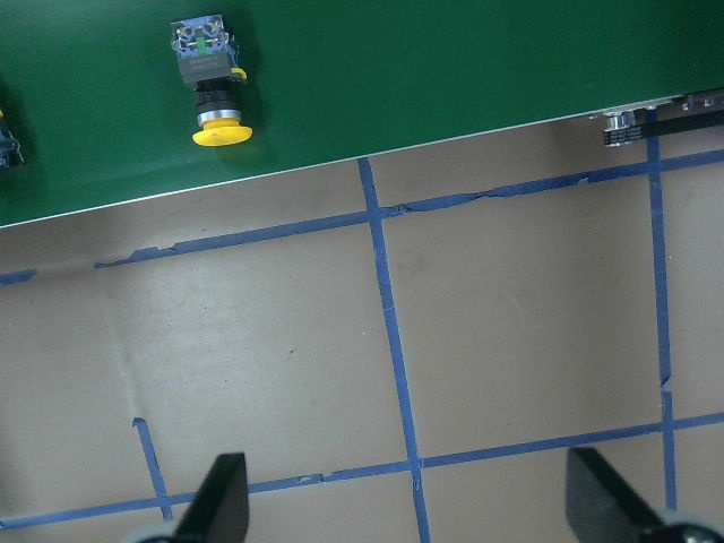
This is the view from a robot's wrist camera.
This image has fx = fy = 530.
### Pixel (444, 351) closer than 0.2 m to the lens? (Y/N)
N

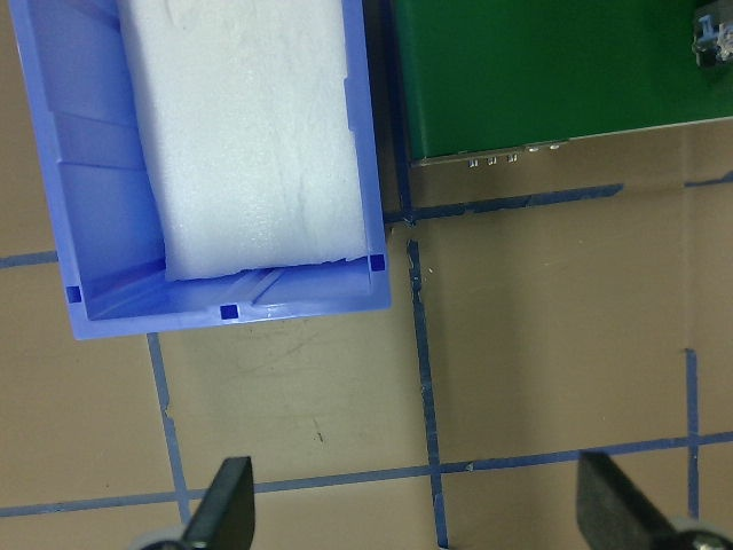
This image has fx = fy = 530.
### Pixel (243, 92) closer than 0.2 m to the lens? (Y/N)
N

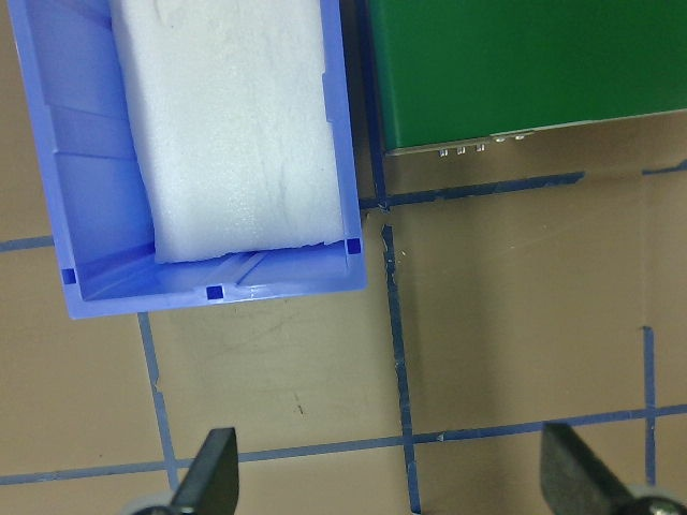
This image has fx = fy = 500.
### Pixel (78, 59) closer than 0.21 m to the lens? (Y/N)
N

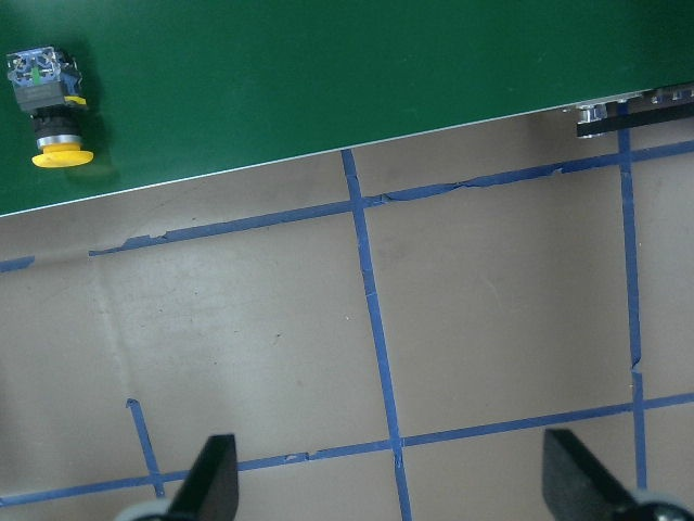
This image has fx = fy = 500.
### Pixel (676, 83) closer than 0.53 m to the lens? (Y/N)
Y

